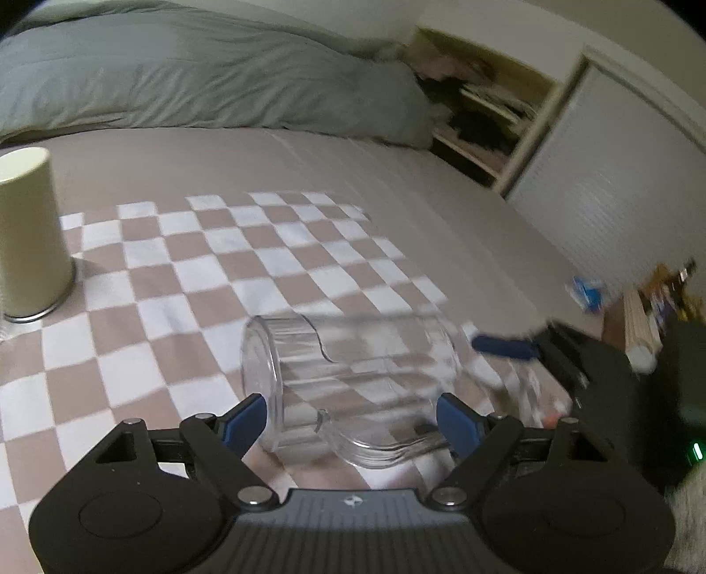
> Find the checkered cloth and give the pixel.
(185,273)
